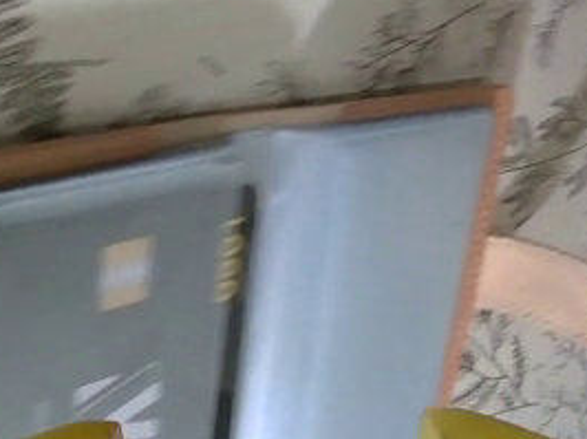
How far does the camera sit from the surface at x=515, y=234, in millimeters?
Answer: 242 mm from the camera.
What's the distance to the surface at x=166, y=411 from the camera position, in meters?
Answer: Close to 0.146 m.
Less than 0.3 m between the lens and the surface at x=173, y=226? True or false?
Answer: True
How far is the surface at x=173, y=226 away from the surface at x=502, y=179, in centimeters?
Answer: roughly 11.9 cm
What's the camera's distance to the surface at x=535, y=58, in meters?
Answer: The depth is 0.216 m.
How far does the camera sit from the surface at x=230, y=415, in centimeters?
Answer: It's about 16.0 cm away.
